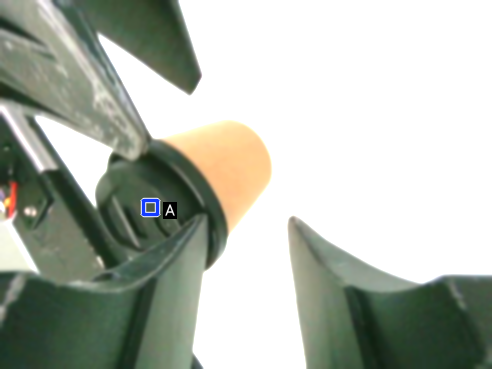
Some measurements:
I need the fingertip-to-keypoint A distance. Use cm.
4.7
